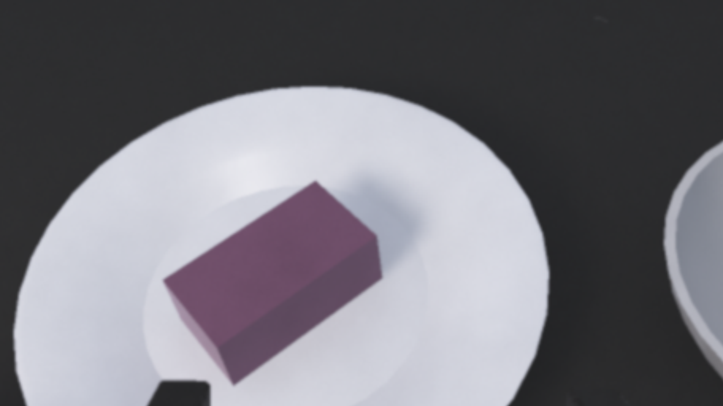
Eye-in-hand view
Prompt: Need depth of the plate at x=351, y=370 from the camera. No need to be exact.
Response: Its depth is about 28 centimeters.

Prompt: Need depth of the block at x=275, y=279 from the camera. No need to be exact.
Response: Its depth is about 27 centimeters.

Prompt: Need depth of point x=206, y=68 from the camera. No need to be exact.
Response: Its depth is about 40 centimeters.

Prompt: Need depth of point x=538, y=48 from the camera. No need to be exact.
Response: Its depth is about 38 centimeters.

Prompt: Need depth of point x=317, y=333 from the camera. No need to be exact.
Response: Its depth is about 29 centimeters.

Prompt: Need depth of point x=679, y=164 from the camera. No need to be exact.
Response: Its depth is about 33 centimeters.

